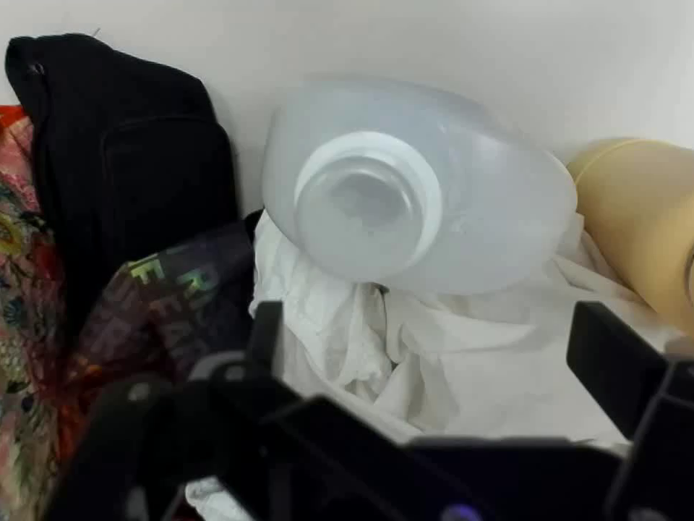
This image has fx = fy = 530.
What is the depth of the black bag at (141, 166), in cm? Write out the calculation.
Real span: about 16.8 cm
Edges: (37, 190), (230, 147)
Span in pixels = sqrt((230 - 37)^2 + (190 - 147)^2) = 198 px
Distance = focal length * real span / span in pixels = 530 * 16.8 / 198 = 45.0 cm
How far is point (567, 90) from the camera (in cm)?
41.5
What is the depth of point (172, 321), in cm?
41.7
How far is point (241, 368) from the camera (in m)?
0.11
